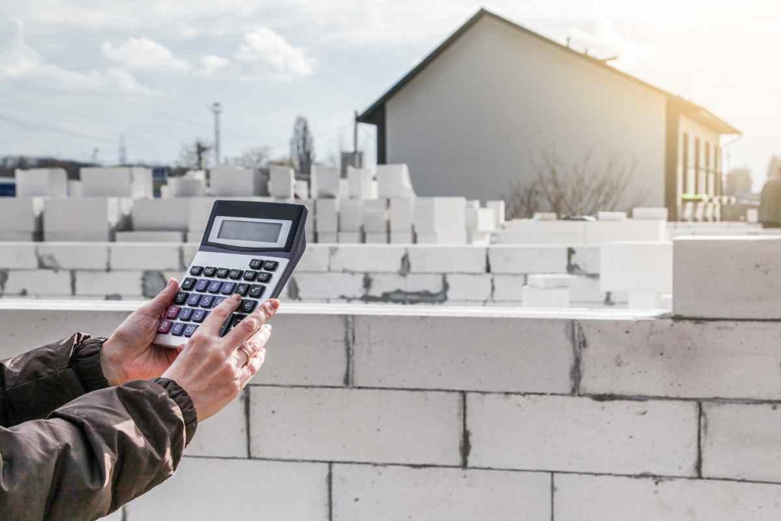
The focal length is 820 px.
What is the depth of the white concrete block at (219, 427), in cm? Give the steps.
Endpoints: (242, 392), (242, 457)
Actual span ~ 26.1 cm
Span in the image = 457 - 392 = 65 px
Depth = focal length * actual span / span in the image = 820 * 26.1 / 65 = 329.3 cm
